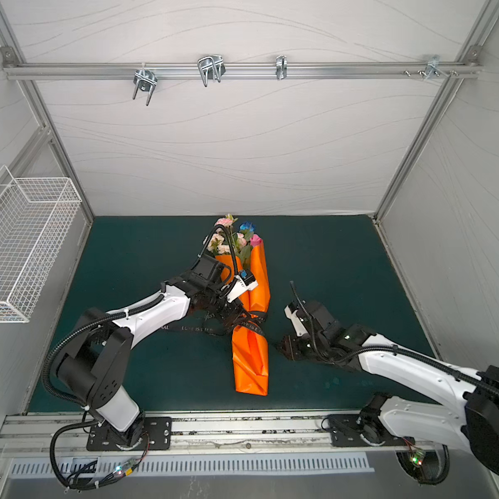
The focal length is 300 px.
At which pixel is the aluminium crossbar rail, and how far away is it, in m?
(10, 70), 0.787 m
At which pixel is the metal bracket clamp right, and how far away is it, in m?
(433, 67), 0.782 m
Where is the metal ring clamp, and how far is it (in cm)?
(281, 69), 80.0 cm
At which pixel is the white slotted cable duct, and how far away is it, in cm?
(342, 461), 72.3 cm
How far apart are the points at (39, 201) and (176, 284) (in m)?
0.478
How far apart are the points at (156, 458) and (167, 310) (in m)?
0.415
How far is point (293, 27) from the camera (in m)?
0.765
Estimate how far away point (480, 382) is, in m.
0.452
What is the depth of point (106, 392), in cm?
46.0
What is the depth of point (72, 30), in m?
0.771
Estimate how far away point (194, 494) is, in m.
0.678
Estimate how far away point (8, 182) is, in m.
0.762
